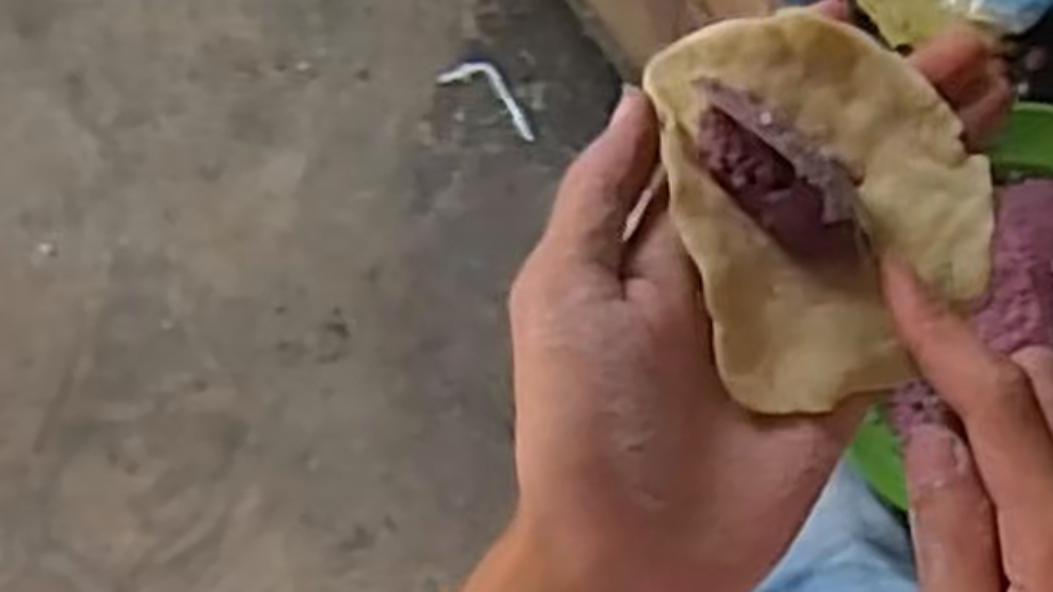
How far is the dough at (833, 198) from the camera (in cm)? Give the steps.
Edges: (772, 14), (890, 394)
Physical size ≈ 10.2 cm
Size in the image = √((890 - 772)² + (394 - 14)²) = 398 px
Focal length ≈ 1410 px
Depth = focal length · physical size / size in the image = 1410 · 10.2 / 398 = 36.1 cm
